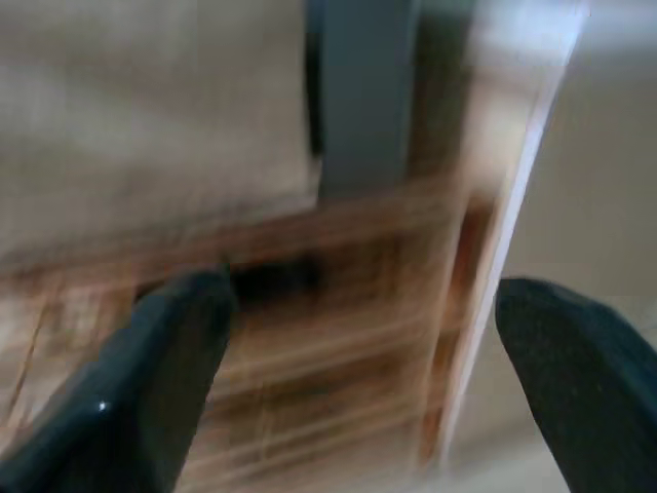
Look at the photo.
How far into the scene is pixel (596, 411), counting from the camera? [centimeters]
6.7 cm.

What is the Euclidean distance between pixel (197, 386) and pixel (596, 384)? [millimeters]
71 mm.

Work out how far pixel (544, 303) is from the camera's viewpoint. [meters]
0.081 m.

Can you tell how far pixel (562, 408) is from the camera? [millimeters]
77 mm.

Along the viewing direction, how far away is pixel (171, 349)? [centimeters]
6.7 cm.

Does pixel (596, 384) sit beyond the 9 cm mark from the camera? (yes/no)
No.

